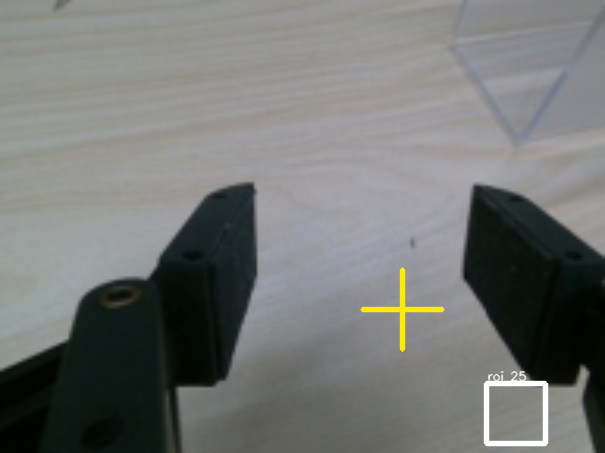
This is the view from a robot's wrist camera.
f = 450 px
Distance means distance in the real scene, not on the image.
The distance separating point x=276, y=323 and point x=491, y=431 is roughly 2.7 inches.
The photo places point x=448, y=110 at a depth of 7.3 inches.
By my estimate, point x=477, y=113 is 7.3 inches from the camera.
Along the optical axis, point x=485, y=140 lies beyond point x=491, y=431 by 2.2 inches.
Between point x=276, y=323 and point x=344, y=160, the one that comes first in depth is point x=276, y=323.
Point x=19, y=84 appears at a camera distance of 7.4 inches.
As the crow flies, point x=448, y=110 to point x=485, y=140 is 0.8 inches.
